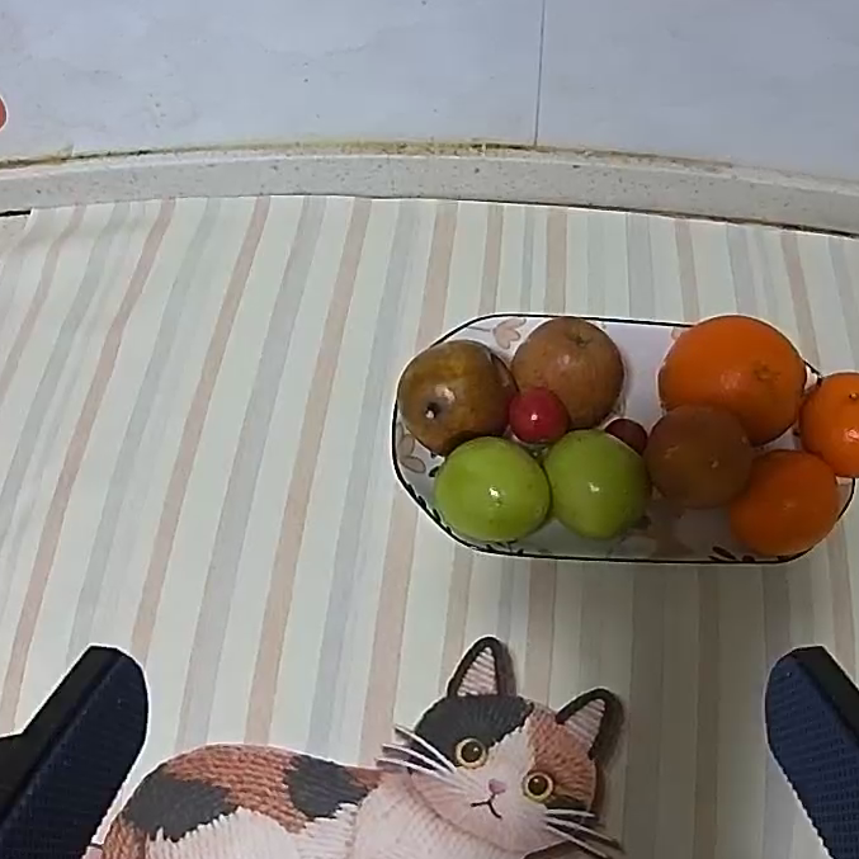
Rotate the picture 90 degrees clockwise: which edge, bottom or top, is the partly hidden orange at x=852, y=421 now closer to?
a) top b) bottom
b
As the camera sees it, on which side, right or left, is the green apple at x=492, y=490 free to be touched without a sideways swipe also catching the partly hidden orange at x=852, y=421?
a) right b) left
b
